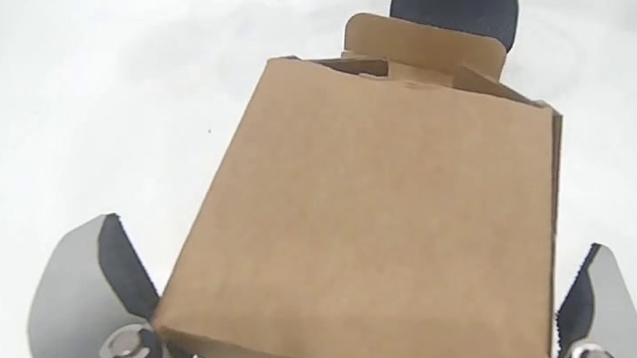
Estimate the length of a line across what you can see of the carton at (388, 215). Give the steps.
Physical span ≈ 7.9 cm
Edges: (214, 177), (554, 253)
Apparent span = √((554 − 214)² + (253 − 177)²) = 348 px
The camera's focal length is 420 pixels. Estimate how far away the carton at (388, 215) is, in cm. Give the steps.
Distance = focal length × physical span / apparent span = 420 × 7.9 / 348 = 9.5 cm
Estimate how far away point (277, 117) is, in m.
0.105
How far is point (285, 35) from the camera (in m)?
0.241
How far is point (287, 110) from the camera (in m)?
0.107
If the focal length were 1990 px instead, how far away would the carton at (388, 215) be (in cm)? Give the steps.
Distance = focal length × physical span / apparent span = 1990 × 7.9 / 348 = 45.2 cm
